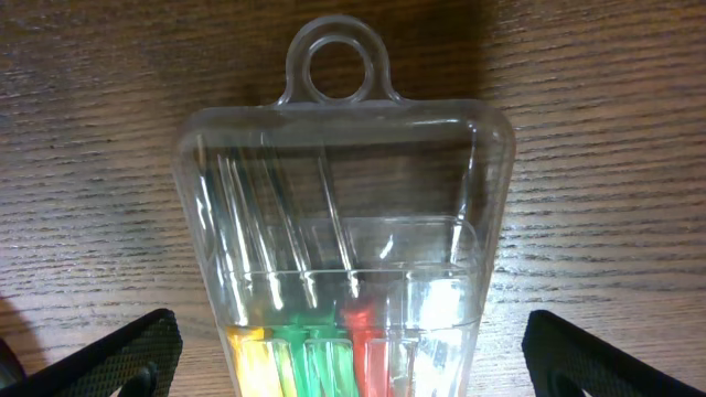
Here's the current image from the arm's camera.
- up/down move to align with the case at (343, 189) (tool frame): 3.4 centimeters up
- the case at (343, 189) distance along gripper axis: 1.5 centimeters
